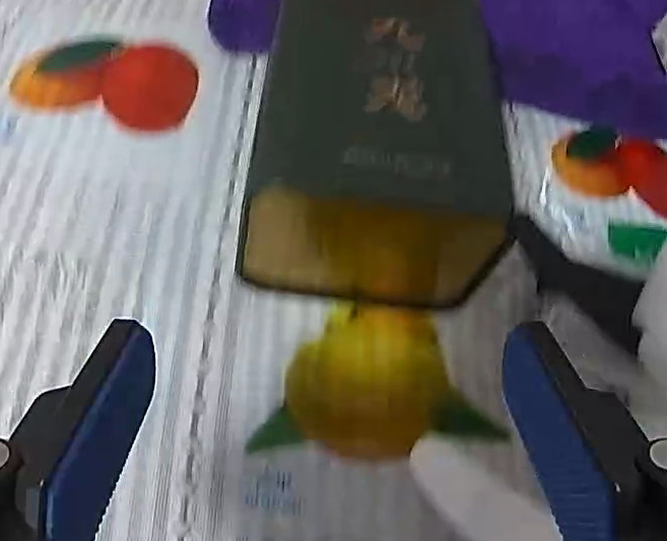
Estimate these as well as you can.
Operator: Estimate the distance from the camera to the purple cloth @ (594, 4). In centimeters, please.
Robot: 34.2 centimetres
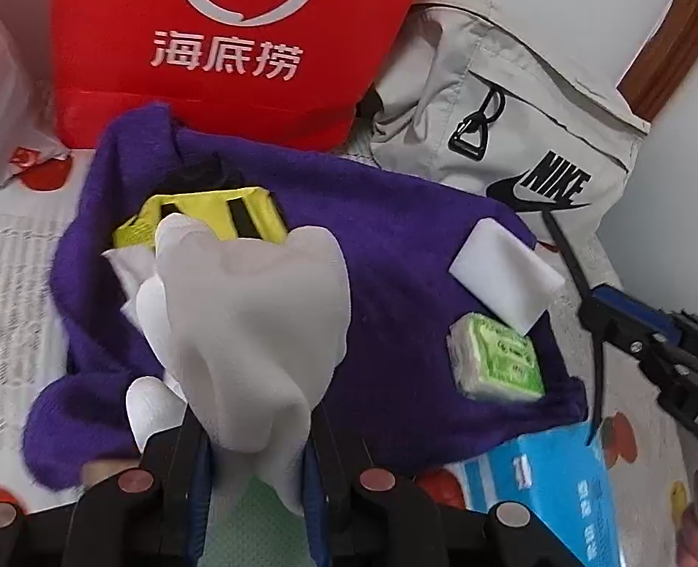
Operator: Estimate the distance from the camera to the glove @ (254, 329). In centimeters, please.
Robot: 8.9 centimetres
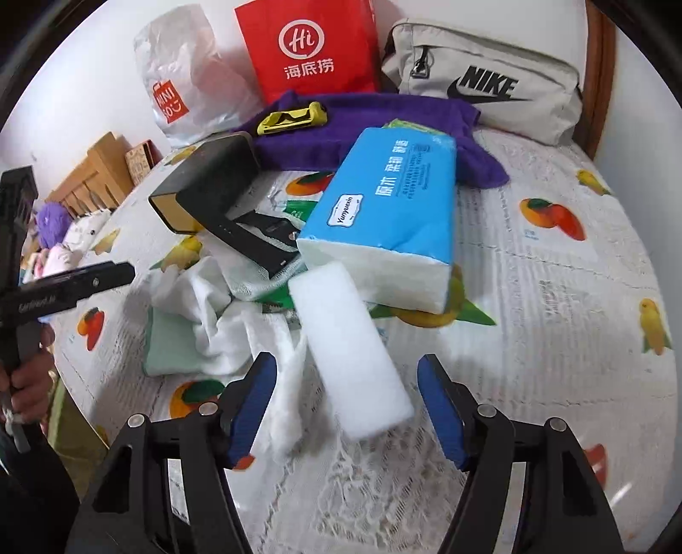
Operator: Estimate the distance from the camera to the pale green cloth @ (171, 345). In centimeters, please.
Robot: 17.0 centimetres
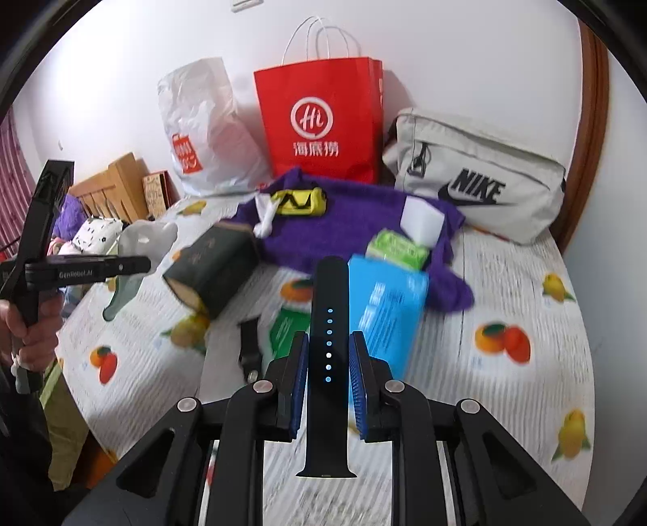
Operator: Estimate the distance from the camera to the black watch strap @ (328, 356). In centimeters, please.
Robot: 11.4 centimetres
